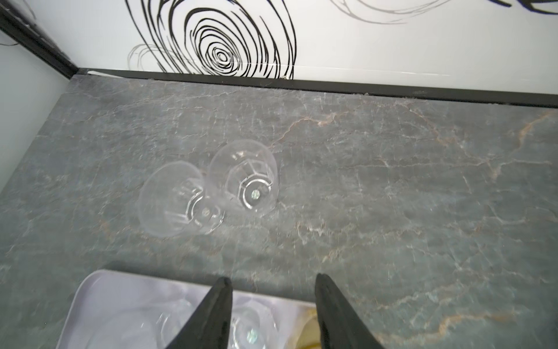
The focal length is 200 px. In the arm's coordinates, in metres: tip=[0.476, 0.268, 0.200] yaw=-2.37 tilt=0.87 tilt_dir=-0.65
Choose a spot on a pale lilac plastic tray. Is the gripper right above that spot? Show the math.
Pale lilac plastic tray: pixel (111, 292)
Where the gripper would land: (294, 267)
Gap right in the picture ≈ -0.268 m
Gap up in the picture ≈ -0.031 m
Picture right, in the arm's axes = (cos(yaw), sin(yaw)) = (cos(-2.37), sin(-2.37)) = (-0.717, -0.697)
Picture up, in the arm's axes = (-sin(yaw), cos(yaw)) = (0.697, -0.717)
Move = gap right × picture right + gap up × picture up = -0.268 × (-0.717, -0.697) + (-0.031) × (0.697, -0.717) = (0.171, 0.209) m
Target = tip + move = (0.476, 0.268) + (0.171, 0.209) = (0.647, 0.477) m
Distance to move = √(0.171² + 0.209²) = 0.270 m
Lined up (within 0.02 m)? 0.270 ≥ 0.02, so no
